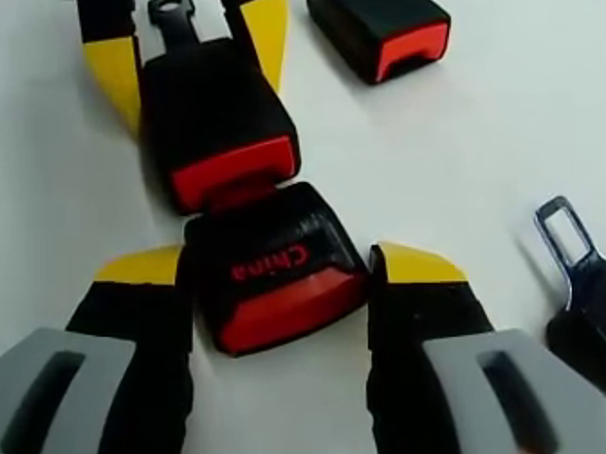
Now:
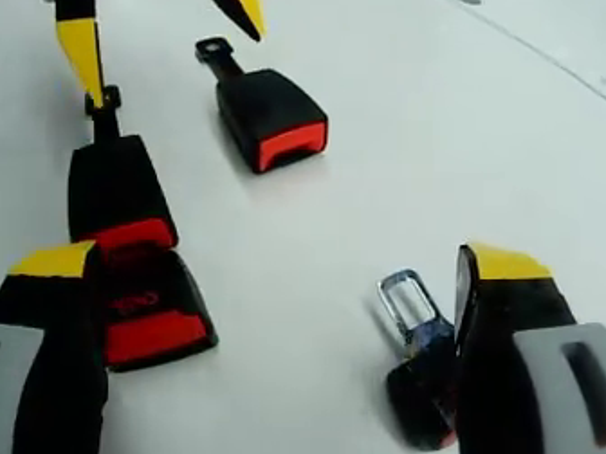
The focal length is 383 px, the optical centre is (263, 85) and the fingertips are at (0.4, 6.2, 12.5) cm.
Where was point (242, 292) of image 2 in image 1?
[380, 224]
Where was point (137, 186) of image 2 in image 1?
[241, 101]
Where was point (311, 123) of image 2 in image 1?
[433, 23]
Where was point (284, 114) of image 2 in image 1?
[400, 13]
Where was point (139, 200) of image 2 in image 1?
[248, 117]
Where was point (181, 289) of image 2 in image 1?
[326, 234]
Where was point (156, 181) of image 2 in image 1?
[268, 88]
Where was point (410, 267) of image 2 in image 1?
[561, 194]
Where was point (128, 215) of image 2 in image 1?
[239, 135]
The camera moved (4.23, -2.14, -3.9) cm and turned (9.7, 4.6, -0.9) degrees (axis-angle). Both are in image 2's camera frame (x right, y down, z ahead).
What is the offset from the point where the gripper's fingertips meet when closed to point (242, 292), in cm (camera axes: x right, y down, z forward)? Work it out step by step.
In image 1: (380, 224)
Lens distortion: too large to triangulate
Depth ≈ 16.3 cm
Right of the camera ≈ -1.0 cm
Down from the camera ≈ 9.9 cm
From the fingertips = (right, down, depth) - fingertips = (-1.0, 9.9, 16.3) - (0.4, 6.2, 12.5) = (-1.4, 3.7, 3.8) cm
If I closed now, would that point be between the fingertips? no
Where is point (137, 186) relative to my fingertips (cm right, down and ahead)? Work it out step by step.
In image 1: (241, 101)
Lens distortion: too large to triangulate
Depth ≈ 18.0 cm
Right of the camera ≈ -6.3 cm
Down from the camera ≈ 5.1 cm
From the fingertips = (right, down, depth) - fingertips = (-6.3, 5.1, 18.0) - (0.4, 6.2, 12.5) = (-6.7, -1.1, 5.5) cm
If I closed now, would that point be between the fingertips? no
